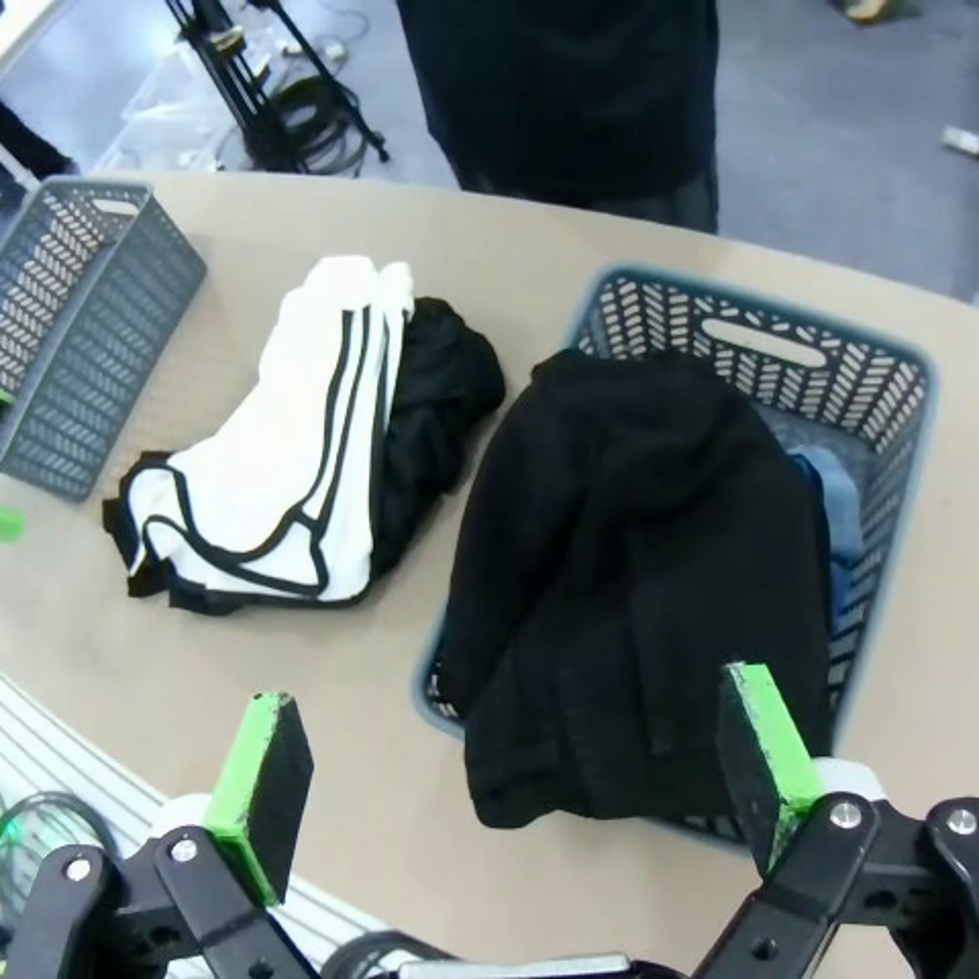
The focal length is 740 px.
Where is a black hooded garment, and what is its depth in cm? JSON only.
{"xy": [631, 553], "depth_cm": 34.9}
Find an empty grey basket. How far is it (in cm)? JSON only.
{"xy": [68, 327], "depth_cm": 53.8}
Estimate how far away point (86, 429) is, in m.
0.602
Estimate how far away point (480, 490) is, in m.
0.378
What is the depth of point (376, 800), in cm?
50.0
